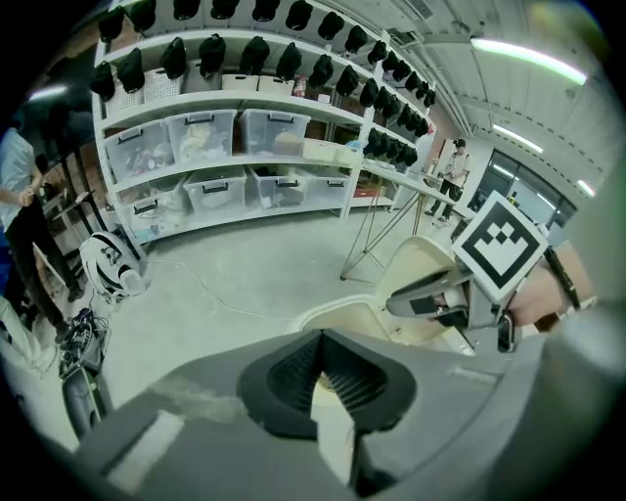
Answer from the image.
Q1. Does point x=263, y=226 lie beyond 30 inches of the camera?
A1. Yep

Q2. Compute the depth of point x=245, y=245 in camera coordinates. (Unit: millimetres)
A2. 1050 millimetres

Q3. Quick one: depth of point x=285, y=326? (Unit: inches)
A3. 26.3 inches

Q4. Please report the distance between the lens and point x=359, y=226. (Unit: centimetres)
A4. 155.4 centimetres

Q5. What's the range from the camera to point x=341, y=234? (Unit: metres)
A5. 1.377 metres

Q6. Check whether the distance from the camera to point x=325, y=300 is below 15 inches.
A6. Nope

